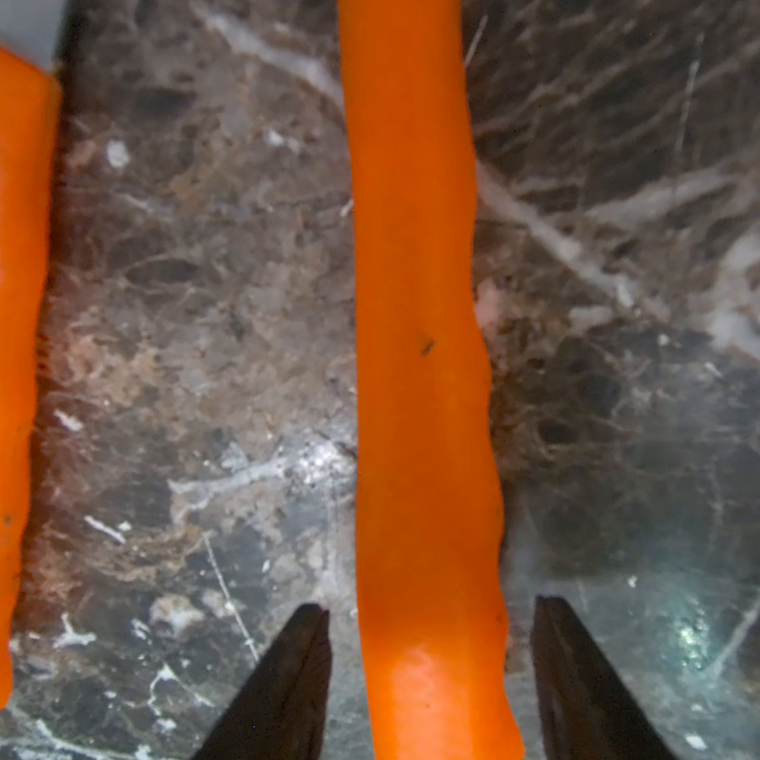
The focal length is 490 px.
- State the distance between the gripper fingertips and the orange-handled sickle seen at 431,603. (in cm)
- approximately 1.1 centimetres
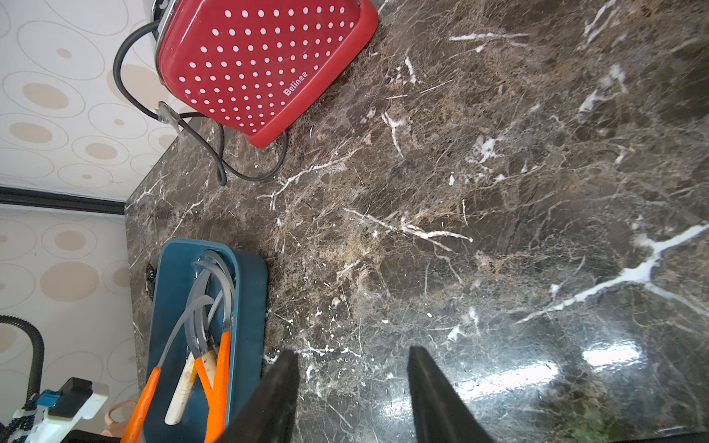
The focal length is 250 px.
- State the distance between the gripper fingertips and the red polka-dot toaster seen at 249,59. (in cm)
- approximately 34.2 centimetres
